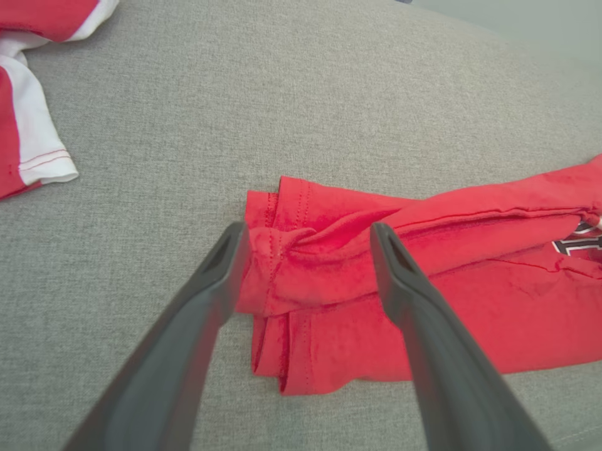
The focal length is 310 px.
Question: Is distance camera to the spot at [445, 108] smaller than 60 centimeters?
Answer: Yes

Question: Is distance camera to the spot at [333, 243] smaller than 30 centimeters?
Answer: Yes

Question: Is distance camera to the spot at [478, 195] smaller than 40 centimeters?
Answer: Yes

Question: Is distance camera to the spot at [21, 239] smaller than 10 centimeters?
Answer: No

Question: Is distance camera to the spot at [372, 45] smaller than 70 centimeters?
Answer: Yes

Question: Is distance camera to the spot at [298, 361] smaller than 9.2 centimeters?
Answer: No

